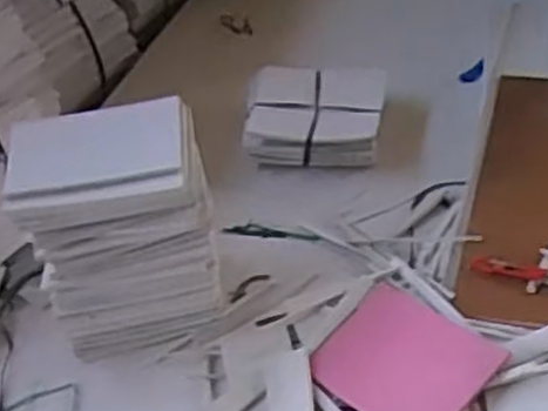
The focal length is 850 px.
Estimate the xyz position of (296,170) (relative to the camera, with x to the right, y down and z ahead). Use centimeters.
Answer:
(4.7, -7.2, 177.6)

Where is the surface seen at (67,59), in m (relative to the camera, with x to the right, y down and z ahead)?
(-0.474, -0.335, 2.021)

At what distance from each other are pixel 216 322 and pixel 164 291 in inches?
4.73

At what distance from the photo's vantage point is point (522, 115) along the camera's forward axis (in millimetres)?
1727

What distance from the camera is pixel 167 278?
142.1cm

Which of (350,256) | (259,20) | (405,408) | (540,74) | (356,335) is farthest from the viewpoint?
(259,20)

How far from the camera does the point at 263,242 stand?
163.9 centimetres

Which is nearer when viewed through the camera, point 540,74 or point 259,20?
point 540,74

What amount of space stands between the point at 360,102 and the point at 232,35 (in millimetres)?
532

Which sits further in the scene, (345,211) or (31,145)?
(345,211)

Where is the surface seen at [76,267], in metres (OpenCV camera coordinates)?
(-0.313, 0.099, 1.377)

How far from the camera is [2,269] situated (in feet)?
5.40

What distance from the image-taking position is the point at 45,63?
6.352ft

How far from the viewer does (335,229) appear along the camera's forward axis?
1632mm

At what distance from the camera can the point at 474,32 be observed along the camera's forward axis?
2045mm

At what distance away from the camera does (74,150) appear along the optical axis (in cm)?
131.7

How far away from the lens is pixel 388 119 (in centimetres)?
176.6

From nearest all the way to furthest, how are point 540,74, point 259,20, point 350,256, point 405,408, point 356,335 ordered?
point 405,408
point 356,335
point 350,256
point 540,74
point 259,20

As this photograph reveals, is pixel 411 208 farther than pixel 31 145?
Yes

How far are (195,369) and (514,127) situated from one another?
0.80 metres

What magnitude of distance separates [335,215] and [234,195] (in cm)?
22.6

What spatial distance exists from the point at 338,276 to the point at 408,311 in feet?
0.55

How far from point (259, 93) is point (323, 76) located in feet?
0.47
